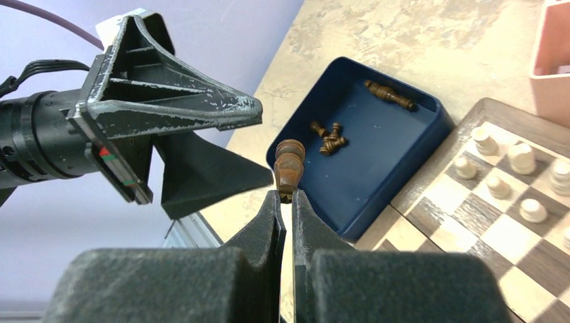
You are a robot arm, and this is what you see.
Give the depth of the point at [505, 237] relative to the camera. Answer in millimeters. Leave out the unit. -> 237
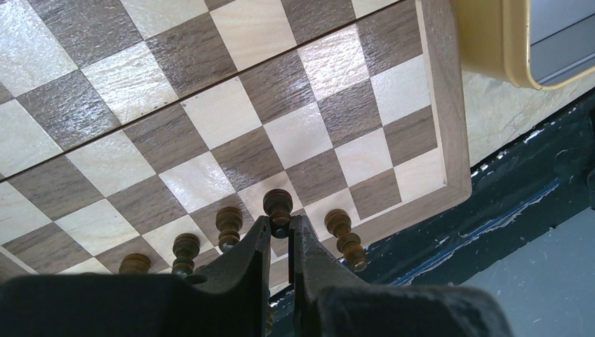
Give the depth of the point at [196, 66] relative to the camera. Answer in millimeters. Leave out the unit. -> 138
